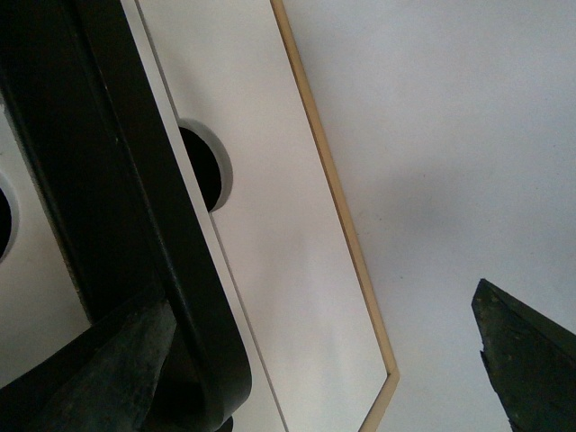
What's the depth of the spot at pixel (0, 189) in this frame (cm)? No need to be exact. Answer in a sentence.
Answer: The distance from the camera to the spot at pixel (0, 189) is 9 cm.
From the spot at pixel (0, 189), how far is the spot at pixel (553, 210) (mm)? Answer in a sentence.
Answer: The spot at pixel (0, 189) and the spot at pixel (553, 210) are 224 mm apart.
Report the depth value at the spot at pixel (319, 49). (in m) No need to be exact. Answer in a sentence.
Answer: The camera sees the spot at pixel (319, 49) at a depth of 0.22 m.
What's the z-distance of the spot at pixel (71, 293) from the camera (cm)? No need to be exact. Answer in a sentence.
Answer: The spot at pixel (71, 293) has a depth from the camera of 10 cm.
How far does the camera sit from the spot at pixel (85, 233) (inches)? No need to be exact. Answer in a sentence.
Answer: In this image, the depth of the spot at pixel (85, 233) is roughly 4 in.
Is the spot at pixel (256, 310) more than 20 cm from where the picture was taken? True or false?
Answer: false
